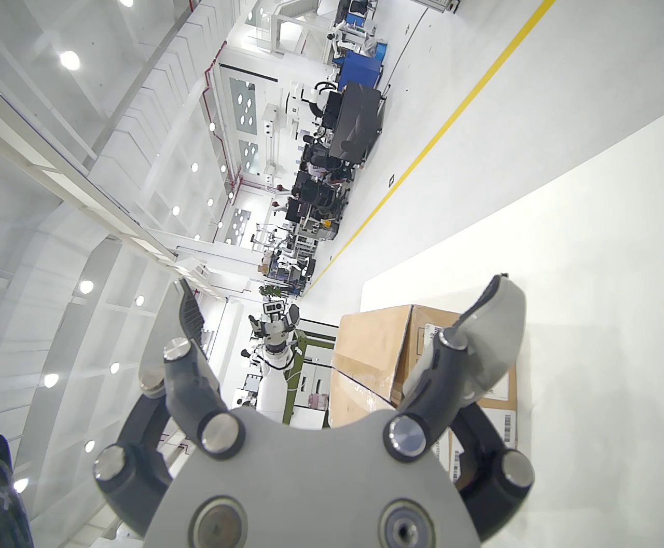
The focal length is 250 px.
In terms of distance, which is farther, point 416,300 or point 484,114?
point 484,114

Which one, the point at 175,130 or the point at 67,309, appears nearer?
the point at 67,309

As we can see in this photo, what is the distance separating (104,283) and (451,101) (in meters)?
6.286

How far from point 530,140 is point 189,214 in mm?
7497

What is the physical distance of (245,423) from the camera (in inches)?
2.46

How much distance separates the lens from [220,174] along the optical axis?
7.434 metres

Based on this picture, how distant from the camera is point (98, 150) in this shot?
3.846 m

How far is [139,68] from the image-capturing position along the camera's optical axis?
4055mm

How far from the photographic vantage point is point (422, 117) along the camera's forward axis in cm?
242.6

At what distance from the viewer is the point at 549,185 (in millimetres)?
312

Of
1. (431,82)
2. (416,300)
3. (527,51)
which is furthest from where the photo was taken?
(431,82)

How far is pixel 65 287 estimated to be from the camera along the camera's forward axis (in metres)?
4.110

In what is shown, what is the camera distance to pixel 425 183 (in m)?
2.058

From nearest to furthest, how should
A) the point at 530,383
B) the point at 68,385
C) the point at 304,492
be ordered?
the point at 304,492 < the point at 530,383 < the point at 68,385

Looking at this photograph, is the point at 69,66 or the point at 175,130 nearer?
the point at 69,66

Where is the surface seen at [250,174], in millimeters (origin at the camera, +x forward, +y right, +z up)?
(7543, -2255, 2779)

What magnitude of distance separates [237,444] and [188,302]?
68mm

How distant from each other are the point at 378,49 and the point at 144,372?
19.783 ft

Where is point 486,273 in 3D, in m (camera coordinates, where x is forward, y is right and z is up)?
(0.398, 0.270, -0.013)

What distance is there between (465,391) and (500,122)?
1755mm

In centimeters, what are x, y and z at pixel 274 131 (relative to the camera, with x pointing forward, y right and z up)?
(654.1, -134.2, 358.8)

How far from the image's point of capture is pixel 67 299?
4.161 meters

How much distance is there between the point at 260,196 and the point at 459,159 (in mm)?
6630
